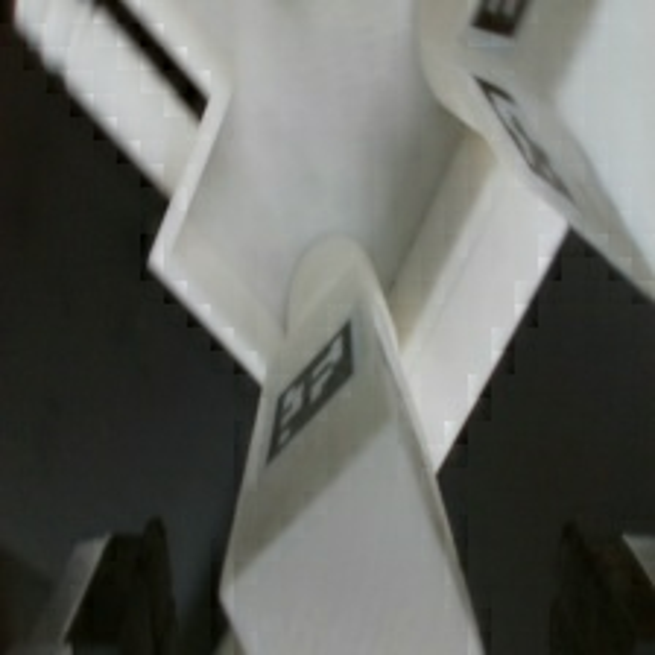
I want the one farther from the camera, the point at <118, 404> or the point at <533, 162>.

the point at <118, 404>

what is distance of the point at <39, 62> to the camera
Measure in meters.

0.137 meters

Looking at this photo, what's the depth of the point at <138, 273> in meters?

0.153 meters

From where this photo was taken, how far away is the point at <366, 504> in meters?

0.070 meters

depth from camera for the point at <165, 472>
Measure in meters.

0.169 meters

